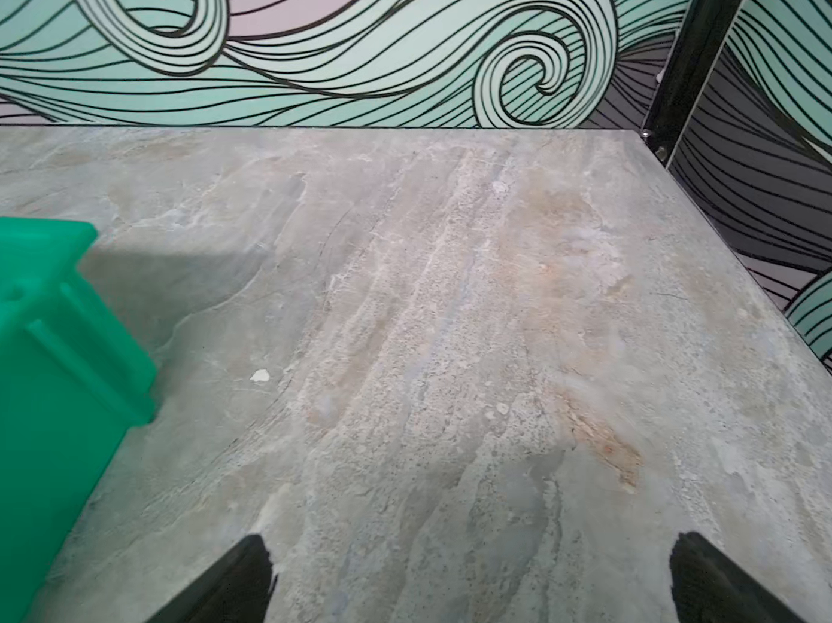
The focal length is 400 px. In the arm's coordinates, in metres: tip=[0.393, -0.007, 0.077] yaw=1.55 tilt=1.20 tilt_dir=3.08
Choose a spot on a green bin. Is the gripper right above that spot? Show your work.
Green bin: at (11, 401)
Spot straight below the gripper: (445, 614)
Gap right in the picture ≈ -0.137 m
Gap up in the picture ≈ 0.042 m
Picture right, in the arm's axes = (cos(yaw), sin(yaw)) = (cos(1.55), sin(1.55)) = (0.021, 1.000)
Picture up, in the arm's axes = (-sin(yaw), cos(yaw)) = (-1.000, 0.021)
Move = gap right * picture right + gap up * picture up = -0.137 * (0.021, 1.000) + 0.042 * (-1.000, 0.021) = (-0.045, -0.136) m
Goal = tip + move = (0.393, -0.007) + (-0.045, -0.136) = (0.348, -0.143) m
Distance to move = sqrt((-0.045)^2 + (-0.136)^2) = 0.143 m
Lined up (within 0.02 m)? 0.143 >= 0.02, so no
